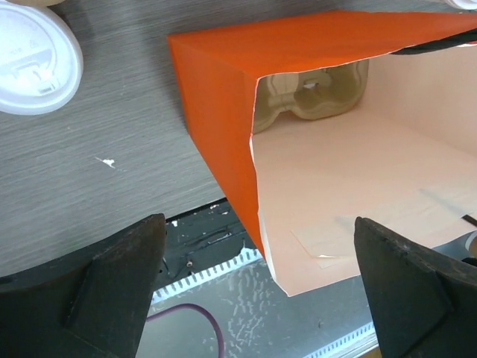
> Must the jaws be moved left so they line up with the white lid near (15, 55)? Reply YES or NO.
YES
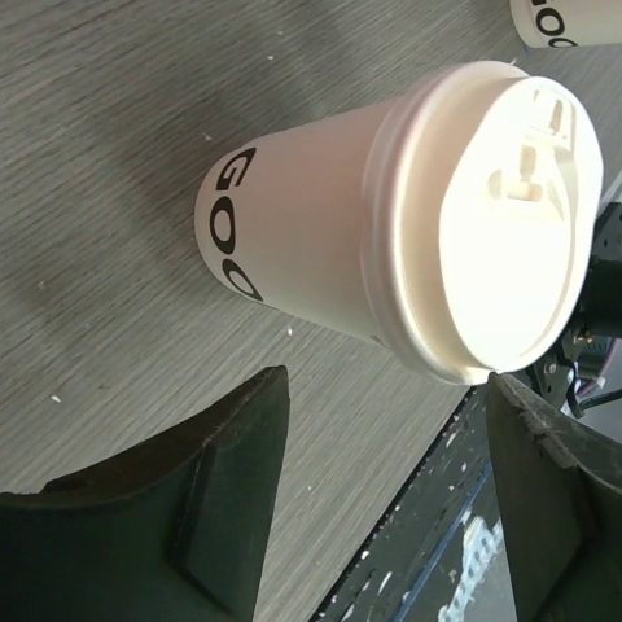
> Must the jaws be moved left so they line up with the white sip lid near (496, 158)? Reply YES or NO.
NO
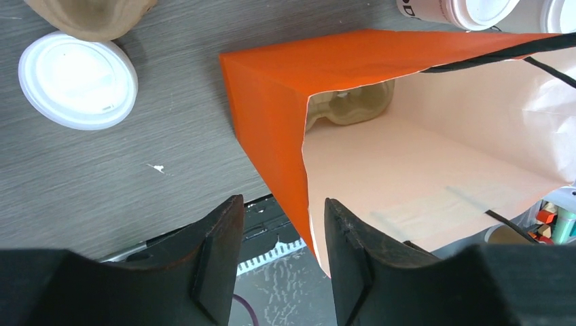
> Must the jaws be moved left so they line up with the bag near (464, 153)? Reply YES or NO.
NO
